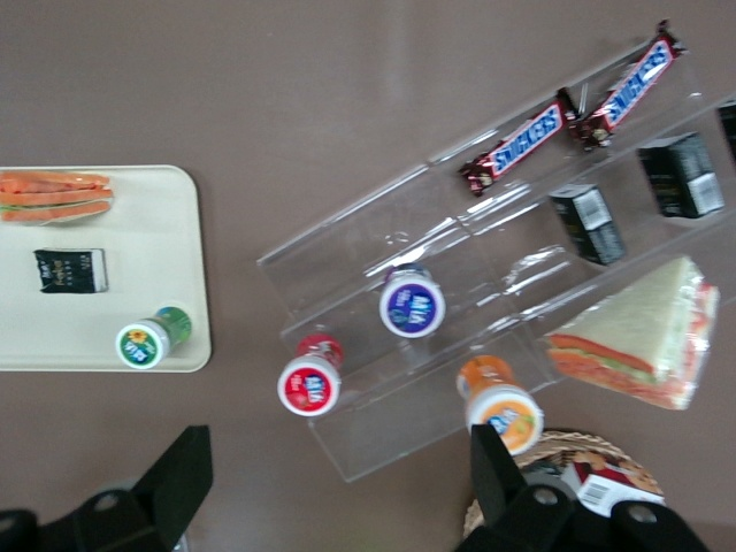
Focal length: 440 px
lens-to-tray at (150,230) distance (cm) = 55.4
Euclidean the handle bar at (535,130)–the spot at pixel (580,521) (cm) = Not found.
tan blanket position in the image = Not in view.
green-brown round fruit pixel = No green-brown round fruit in this image.
